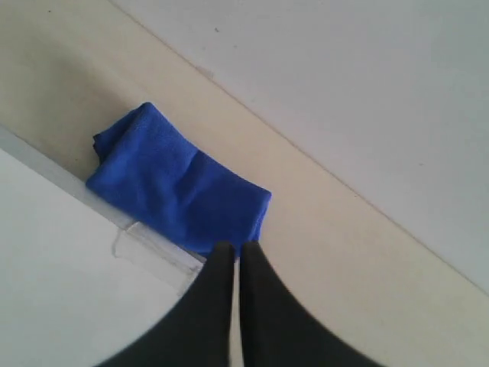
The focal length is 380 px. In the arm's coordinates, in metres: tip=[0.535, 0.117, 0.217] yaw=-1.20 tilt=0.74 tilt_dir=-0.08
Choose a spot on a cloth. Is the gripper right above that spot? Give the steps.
Cloth: at (180, 187)
Spot straight below the gripper: (137, 276)
Offset right in the picture ≈ 0.024 m
Offset up in the picture ≈ 0.072 m
Picture right, in the arm's axes = (cos(yaw), sin(yaw)) = (cos(-1.20), sin(-1.20)) = (0.362, -0.932)
Picture up, in the arm's axes = (-sin(yaw), cos(yaw)) = (0.932, 0.362)
Move = offset right × picture right + offset up × picture up = 0.024 × (0.362, -0.932) + 0.072 × (0.932, 0.362) = (0.076, 0.004) m
Goal = tip + move = (0.535, 0.117) + (0.076, 0.004) = (0.611, 0.121) m
Distance to move = √(0.076² + 0.004²) = 0.076 m
Lined up (within 0.02 m)? 0.076 ≥ 0.02, so no
